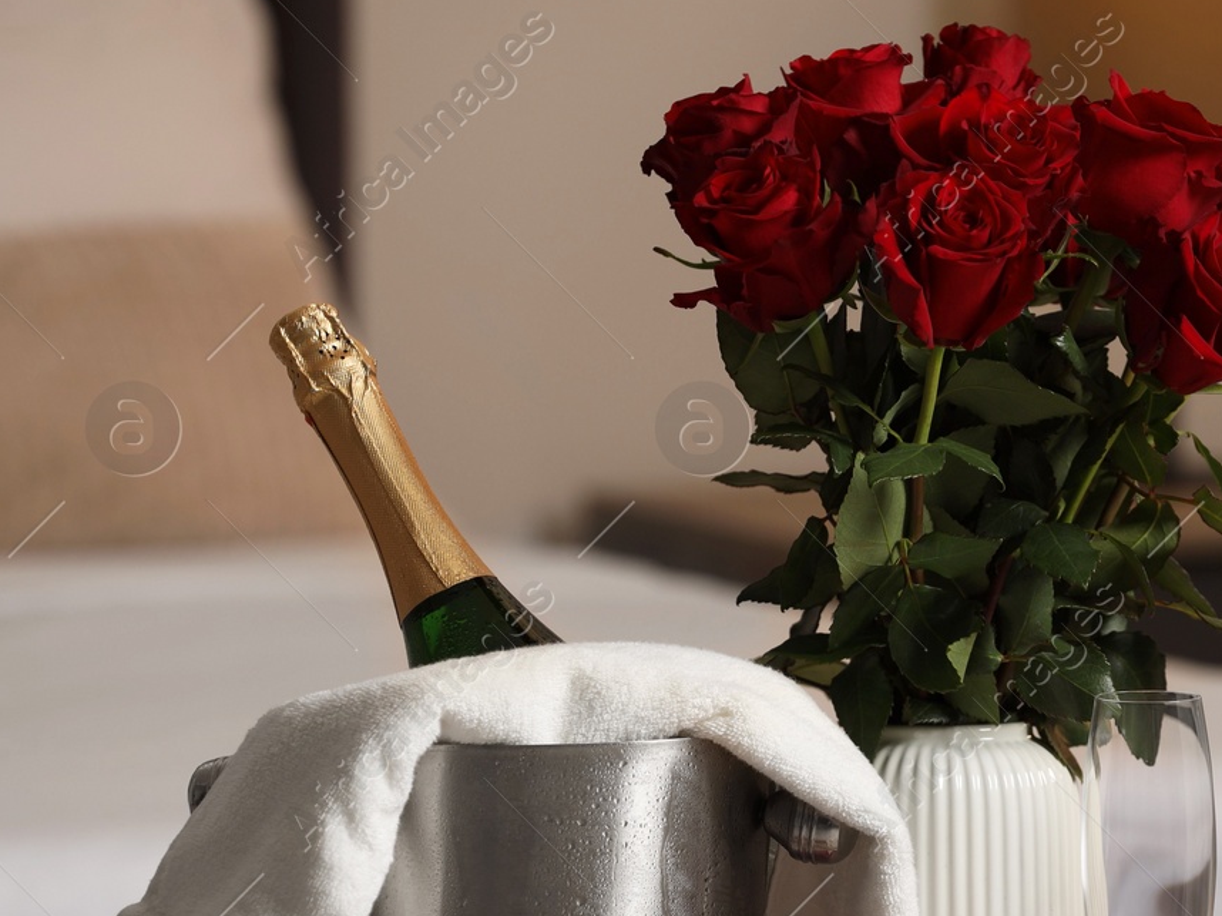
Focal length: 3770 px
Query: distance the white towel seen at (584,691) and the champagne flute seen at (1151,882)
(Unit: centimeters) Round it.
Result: The white towel seen at (584,691) and the champagne flute seen at (1151,882) are 25 cm apart.
